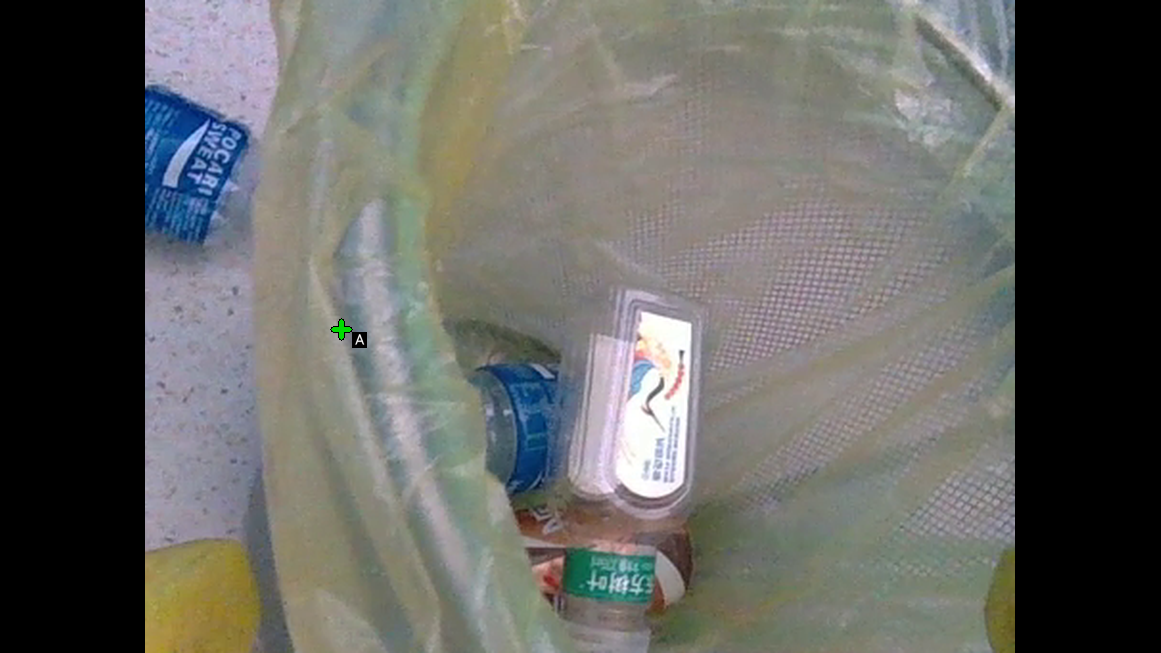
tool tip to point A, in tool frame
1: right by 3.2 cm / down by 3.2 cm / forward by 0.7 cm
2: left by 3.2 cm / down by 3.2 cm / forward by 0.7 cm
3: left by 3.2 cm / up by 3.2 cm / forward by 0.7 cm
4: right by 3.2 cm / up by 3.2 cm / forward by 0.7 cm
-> 3
